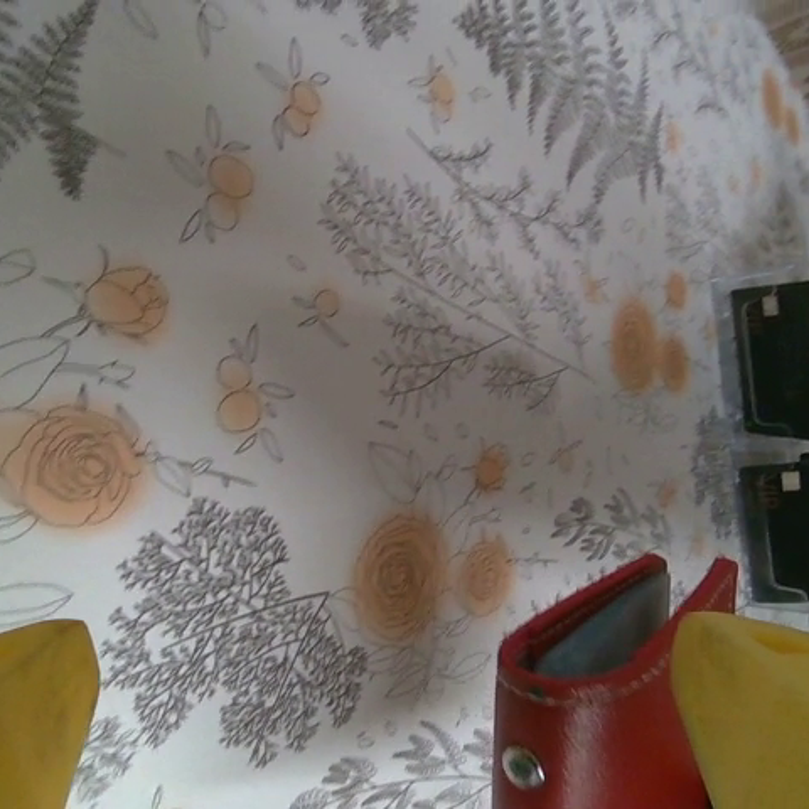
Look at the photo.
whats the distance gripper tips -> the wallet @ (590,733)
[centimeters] 3.8
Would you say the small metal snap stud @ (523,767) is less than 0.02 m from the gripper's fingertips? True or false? False
